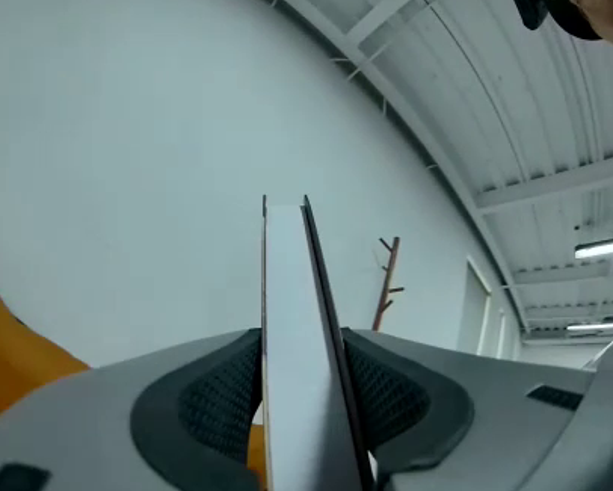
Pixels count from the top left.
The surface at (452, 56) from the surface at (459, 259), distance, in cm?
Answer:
180.7
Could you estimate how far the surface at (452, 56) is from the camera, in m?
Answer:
1.120
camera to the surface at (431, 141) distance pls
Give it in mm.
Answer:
1623
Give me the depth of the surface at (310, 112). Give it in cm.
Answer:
115.2
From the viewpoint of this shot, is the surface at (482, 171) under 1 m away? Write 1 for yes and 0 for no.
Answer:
0
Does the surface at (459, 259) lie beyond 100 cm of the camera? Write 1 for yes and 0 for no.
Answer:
1
